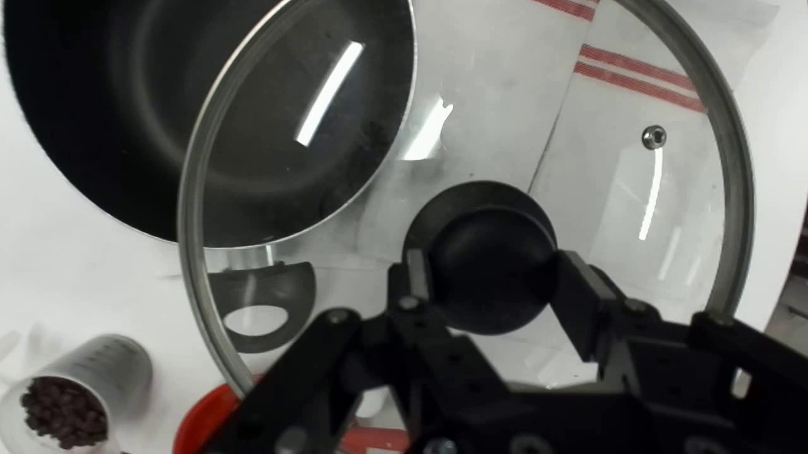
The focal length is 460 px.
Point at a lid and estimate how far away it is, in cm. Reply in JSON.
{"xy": [548, 117], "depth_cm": 40.1}
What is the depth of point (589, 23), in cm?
38.5
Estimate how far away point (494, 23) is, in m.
0.381
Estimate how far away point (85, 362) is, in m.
0.382
